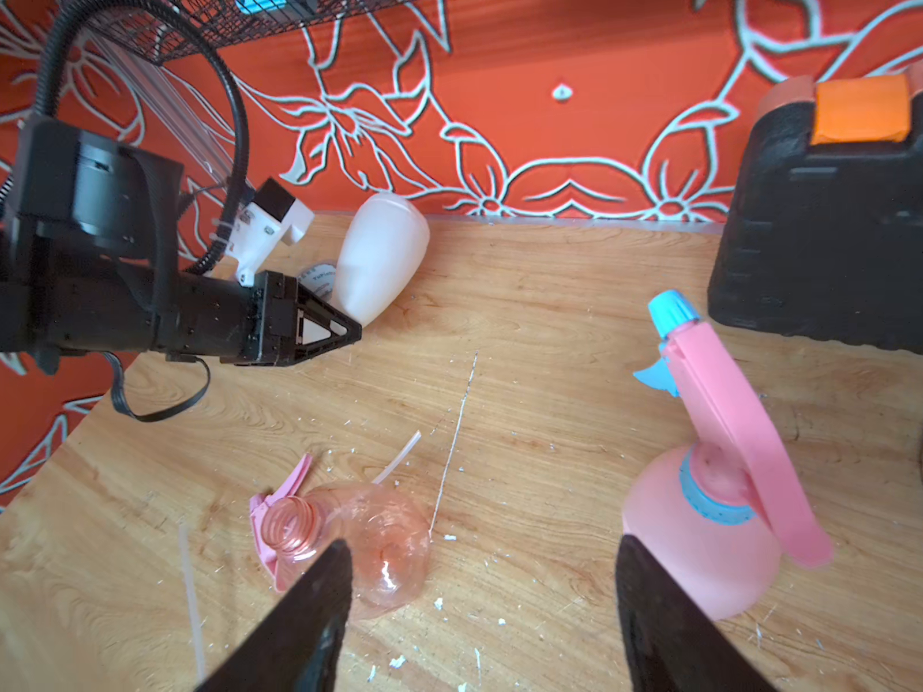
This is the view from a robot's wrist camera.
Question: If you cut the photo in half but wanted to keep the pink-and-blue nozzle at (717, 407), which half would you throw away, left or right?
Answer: Left

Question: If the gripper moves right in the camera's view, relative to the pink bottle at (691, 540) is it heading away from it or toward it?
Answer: Toward it

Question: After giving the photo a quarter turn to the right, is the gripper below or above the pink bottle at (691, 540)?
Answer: Above

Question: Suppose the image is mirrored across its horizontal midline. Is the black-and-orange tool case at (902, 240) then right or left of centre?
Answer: Right

